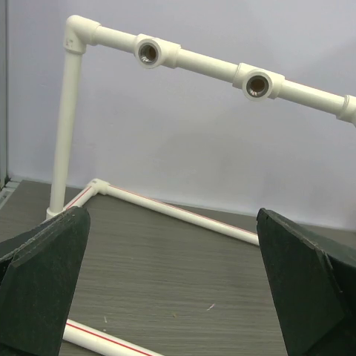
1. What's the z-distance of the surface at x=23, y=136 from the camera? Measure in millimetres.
706 mm.
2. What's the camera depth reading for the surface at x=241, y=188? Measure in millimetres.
844 mm.
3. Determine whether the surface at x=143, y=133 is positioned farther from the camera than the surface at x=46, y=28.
Yes.
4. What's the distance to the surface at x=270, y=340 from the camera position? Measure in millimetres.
486 mm.
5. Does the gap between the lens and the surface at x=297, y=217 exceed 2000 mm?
No.
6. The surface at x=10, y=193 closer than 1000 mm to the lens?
Yes.
